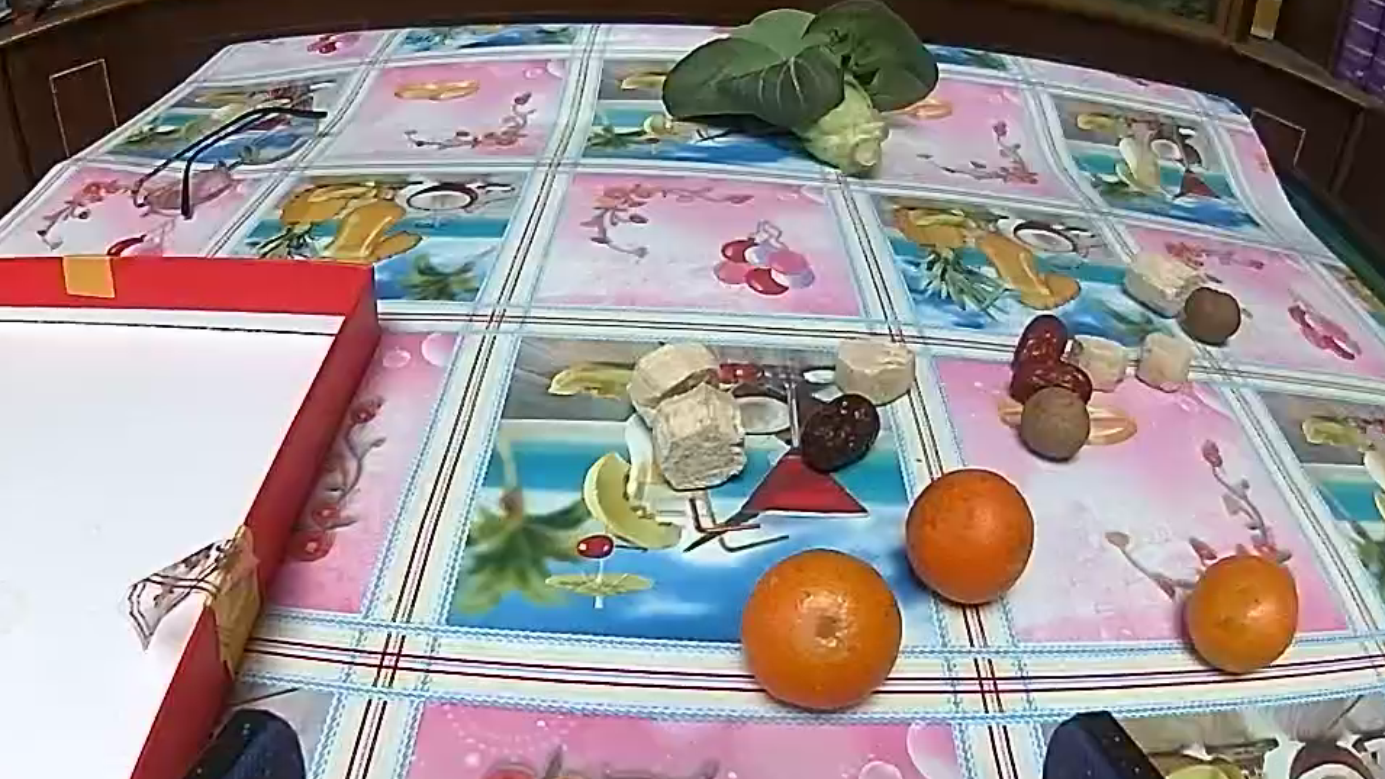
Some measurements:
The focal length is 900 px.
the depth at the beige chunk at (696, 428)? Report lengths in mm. Somewhere near 237 millimetres.
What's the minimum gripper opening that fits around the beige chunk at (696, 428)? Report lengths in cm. 2.4 centimetres or so.
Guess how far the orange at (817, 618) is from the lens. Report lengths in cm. Close to 18.1 centimetres.
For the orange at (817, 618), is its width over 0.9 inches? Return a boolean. true
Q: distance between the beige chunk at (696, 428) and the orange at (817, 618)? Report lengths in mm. Close to 73 millimetres.
